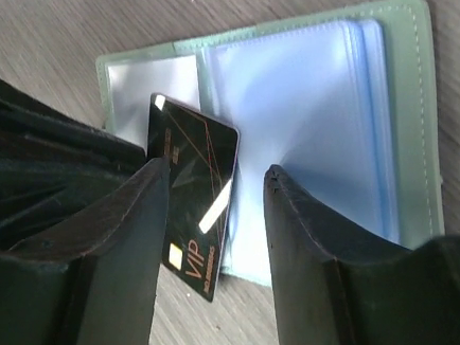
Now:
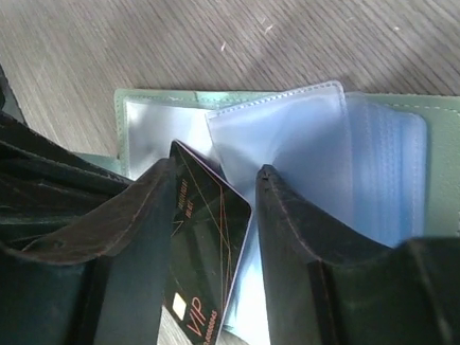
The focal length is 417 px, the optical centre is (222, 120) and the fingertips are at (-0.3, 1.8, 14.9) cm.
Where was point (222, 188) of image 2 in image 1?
[206, 123]
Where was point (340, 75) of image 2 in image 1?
[303, 0]
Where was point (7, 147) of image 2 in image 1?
out of view
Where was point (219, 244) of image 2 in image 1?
[210, 179]
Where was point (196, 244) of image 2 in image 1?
[187, 189]
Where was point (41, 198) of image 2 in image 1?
[28, 148]
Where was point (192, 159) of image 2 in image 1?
[173, 105]
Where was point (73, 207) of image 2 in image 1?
[60, 158]
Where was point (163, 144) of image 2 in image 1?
[145, 99]
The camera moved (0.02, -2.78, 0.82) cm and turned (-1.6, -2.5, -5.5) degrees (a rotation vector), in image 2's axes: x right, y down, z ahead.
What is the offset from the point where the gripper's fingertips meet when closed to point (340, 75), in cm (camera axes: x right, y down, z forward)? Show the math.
Same point in image 1: (303, 0)
Lens distortion: small
Corrected for the turn = (303, 0) rotated by (1.6, 2.5, 5.5) degrees = (335, -5)
Shift in y = -5 - 75 = -80 px
Pixels from centre = -5 - 120 = -125 px
Depth = (focal length * move down - pixels from centre * move ahead) / shift = (417 * (-2.78) - (-125) * 0.82) / (-80) = (-1159.26 - (-102.5)) / (-80) = -1056.76 / (-80) = 13.2 cm
Right of the camera = (x - centre x) * depth / focal length = (340 - 222) * 13.2 / 417 = 3.7 cm
Down from the camera = (y - centre y) * depth / focal length = (75 - 120) * 13.2 / 417 = -1.4 cm
Offset = (right, down, depth) - fingertips = (3.7, -1.4, 13.2) - (-0.3, 1.8, 14.9) = (4.0, -3.2, -1.7) cm
Between the fingers? no
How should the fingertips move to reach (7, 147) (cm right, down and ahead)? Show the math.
Same point in image 1: out of view, so can't triangulate
Depth ≈ 14.0 cm
Right of the camera = (x - centre x) * depth / focal length = (7 - 222) * 14.0 / 417 = -7.2 cm
Down from the camera = (y - centre y) * depth / focal length = (147 - 120) * 14.0 / 417 = 0.9 cm
Offset = (right, down, depth) - fingertips = (-7.2, 0.9, 14.0) - (-0.3, 1.8, 14.9) = (-6.9, -0.9, -0.9) cm
Between the fingers? no
